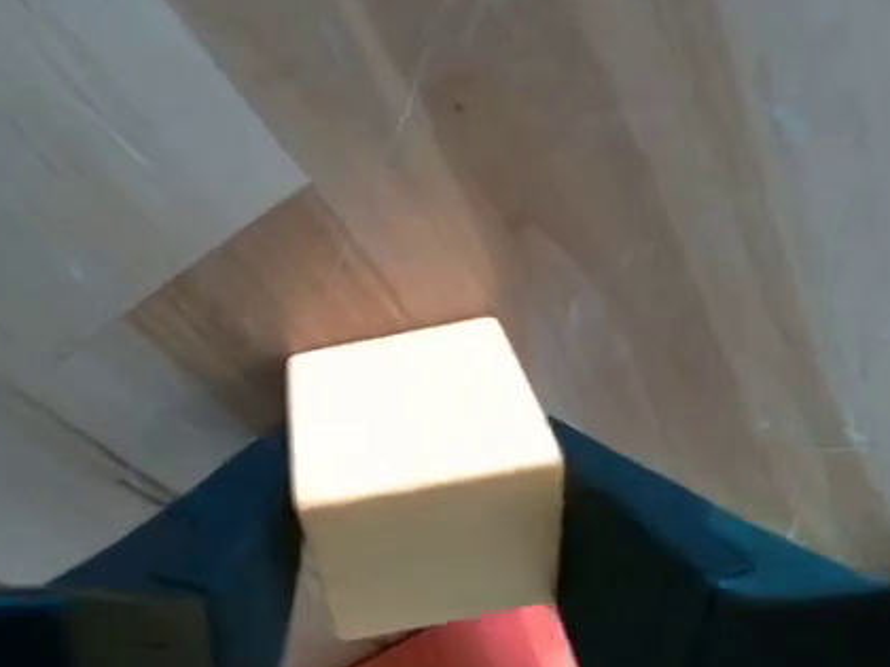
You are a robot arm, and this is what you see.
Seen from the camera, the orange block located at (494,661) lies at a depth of 137 mm.
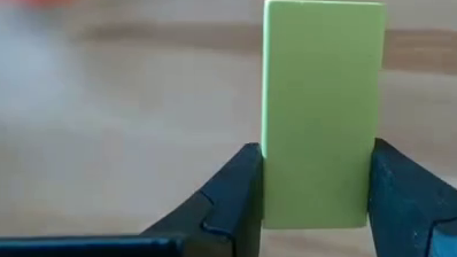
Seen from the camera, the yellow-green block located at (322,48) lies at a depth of 89 mm.
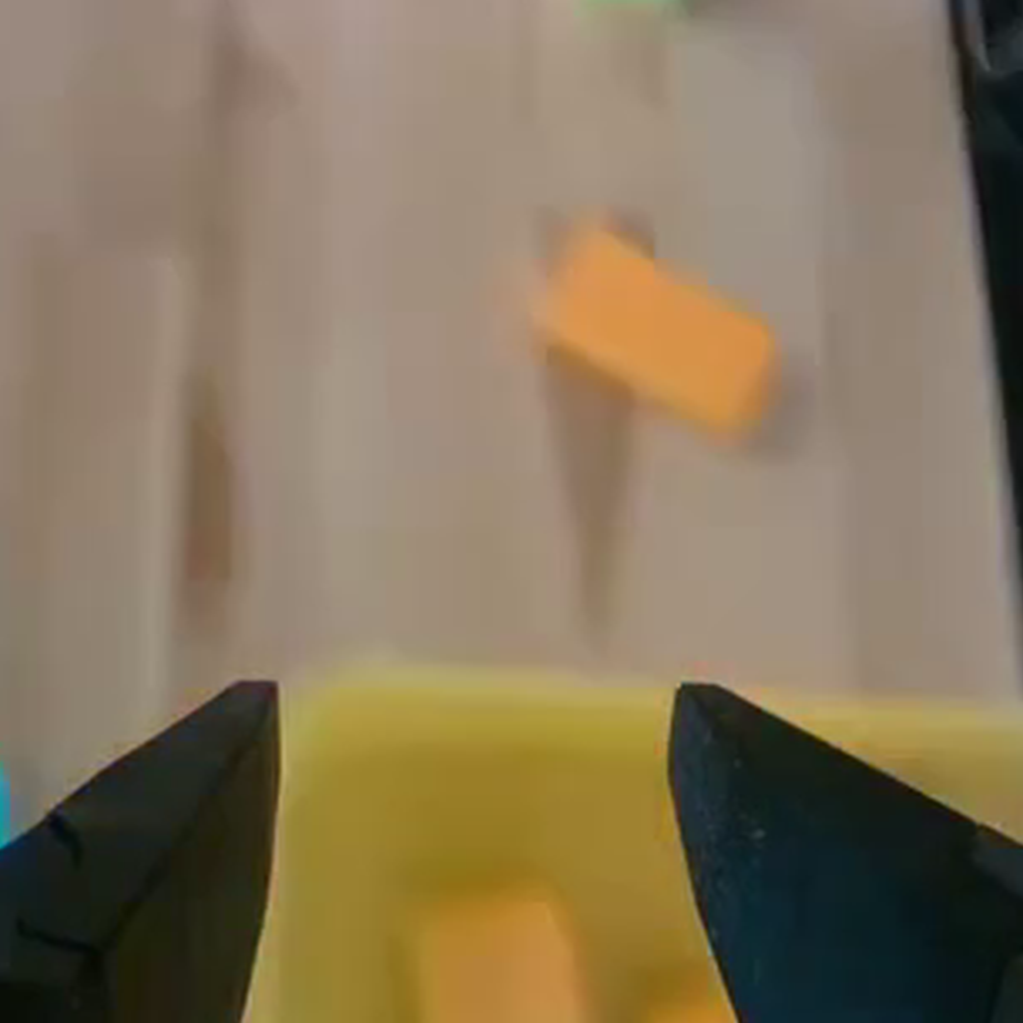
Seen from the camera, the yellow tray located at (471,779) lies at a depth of 264 mm.
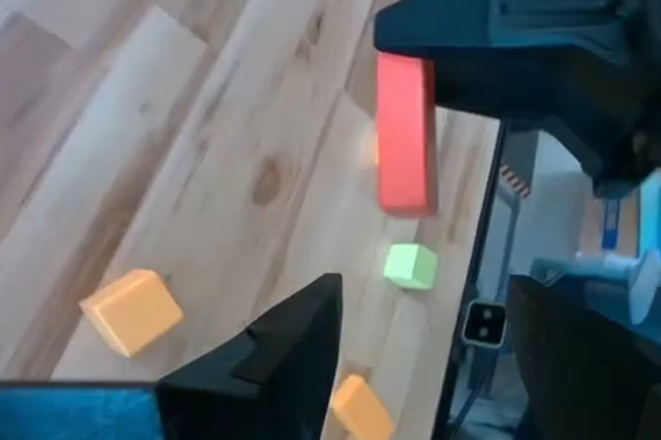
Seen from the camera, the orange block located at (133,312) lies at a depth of 212 mm.
